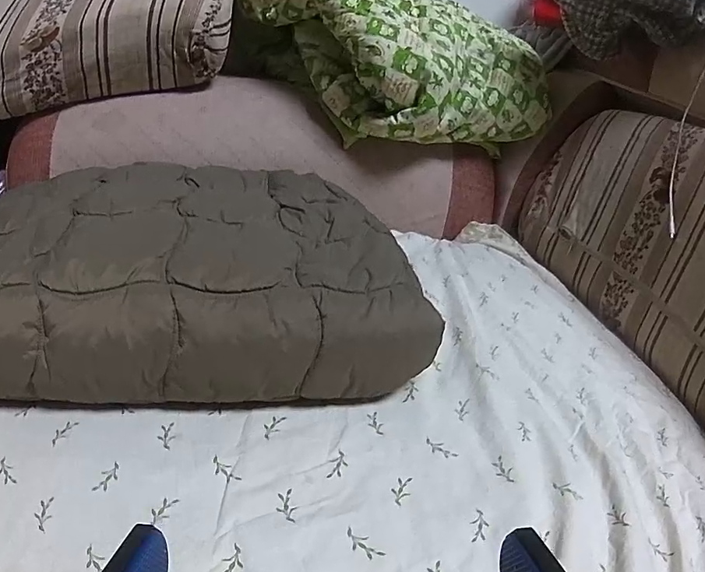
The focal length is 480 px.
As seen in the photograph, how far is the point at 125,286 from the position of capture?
302 mm

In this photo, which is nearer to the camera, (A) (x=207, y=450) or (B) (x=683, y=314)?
(A) (x=207, y=450)

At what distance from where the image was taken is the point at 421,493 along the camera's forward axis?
0.29 metres

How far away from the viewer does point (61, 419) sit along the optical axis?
29.3cm

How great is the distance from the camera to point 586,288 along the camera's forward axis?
0.64 metres

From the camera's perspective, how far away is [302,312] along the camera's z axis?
328 mm

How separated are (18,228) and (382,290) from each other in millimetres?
312

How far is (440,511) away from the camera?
0.28 metres

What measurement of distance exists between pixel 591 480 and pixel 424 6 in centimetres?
68.4

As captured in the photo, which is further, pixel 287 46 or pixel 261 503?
pixel 287 46

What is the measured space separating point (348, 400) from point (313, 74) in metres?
0.52

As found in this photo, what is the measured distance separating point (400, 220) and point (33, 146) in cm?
58.6

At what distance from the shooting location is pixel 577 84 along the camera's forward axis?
73.6 centimetres

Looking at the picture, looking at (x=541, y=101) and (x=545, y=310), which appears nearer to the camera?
(x=545, y=310)

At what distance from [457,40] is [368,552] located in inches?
26.91

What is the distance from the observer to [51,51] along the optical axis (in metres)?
0.54

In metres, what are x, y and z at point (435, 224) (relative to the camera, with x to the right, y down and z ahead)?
(0.134, -0.103, 0.769)

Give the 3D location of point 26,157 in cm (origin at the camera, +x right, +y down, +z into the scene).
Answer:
(-48.8, -23.1, 59.9)

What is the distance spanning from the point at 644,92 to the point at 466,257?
41.9 cm

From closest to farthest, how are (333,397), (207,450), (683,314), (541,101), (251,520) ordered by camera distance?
(251,520) < (207,450) < (333,397) < (683,314) < (541,101)

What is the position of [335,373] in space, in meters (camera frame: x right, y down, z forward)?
(-0.012, 0.063, 0.338)

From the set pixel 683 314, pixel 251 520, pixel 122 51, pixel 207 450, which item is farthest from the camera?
pixel 122 51

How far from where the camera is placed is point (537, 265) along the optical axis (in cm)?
70.7
